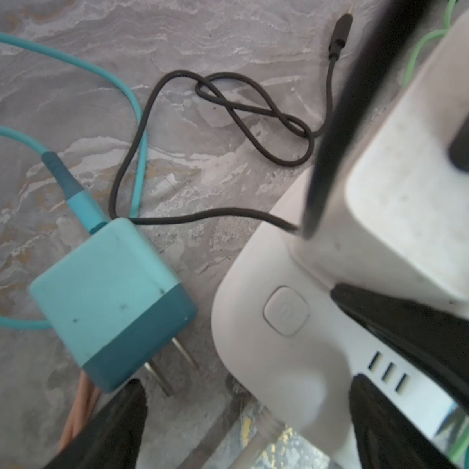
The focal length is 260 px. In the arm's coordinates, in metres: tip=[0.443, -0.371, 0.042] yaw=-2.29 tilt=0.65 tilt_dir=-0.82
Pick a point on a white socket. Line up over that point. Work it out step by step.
White socket: at (284, 366)
Where the gripper would land: (244, 391)
Offset right in the picture ≈ 0.015 m
Offset up in the picture ≈ 0.008 m
Picture right, in the arm's axes = (cos(yaw), sin(yaw)) = (cos(-2.29), sin(-2.29)) = (-0.659, -0.752)
Picture up, in the arm's axes = (-sin(yaw), cos(yaw)) = (0.752, -0.659)
Move = offset right × picture right + offset up × picture up = 0.015 × (-0.659, -0.752) + 0.008 × (0.752, -0.659) = (-0.004, -0.017) m
New position = tip + move = (0.443, -0.371) + (-0.004, -0.017) = (0.439, -0.388) m
Distance to move = √((-0.004)² + (-0.017)²) = 0.017 m
Lined up to begin with (within 0.02 m)? 0.017 < 0.02, so yes
